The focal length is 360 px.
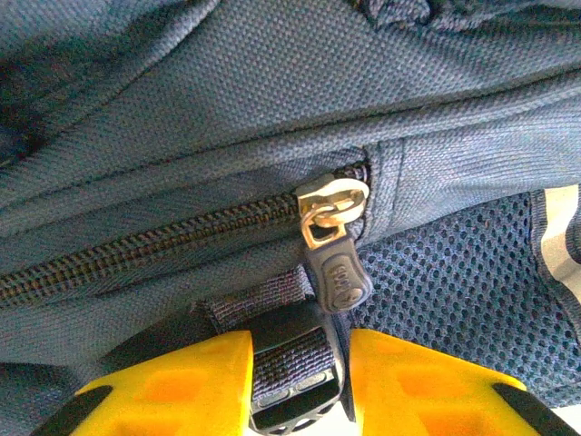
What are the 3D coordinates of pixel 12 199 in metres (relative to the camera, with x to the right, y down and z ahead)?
(-0.052, -0.004, 0.065)

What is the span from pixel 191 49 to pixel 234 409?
0.067 metres

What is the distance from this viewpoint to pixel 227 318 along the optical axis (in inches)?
3.63

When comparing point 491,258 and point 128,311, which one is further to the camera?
point 491,258

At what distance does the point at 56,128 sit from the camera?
0.065 metres

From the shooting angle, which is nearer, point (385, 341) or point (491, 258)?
point (385, 341)

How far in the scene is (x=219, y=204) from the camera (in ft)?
0.253

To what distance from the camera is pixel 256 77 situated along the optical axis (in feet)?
0.217

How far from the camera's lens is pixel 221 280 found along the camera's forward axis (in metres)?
0.082

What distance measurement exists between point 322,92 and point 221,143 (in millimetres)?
21

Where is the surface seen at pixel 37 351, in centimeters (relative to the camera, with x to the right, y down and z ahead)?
(-5.7, 3.0, 7.9)

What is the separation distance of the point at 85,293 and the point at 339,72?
0.228 feet

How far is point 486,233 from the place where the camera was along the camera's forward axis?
0.116 metres

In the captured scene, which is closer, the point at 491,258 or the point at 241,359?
the point at 241,359

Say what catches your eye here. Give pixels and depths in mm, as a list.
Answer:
- closed zipper [145,250]: 77 mm
- black strap buckle [290,354]: 89 mm

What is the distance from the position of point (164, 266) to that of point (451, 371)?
64 mm

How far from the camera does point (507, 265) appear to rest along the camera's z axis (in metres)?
0.119

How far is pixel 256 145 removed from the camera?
69 mm
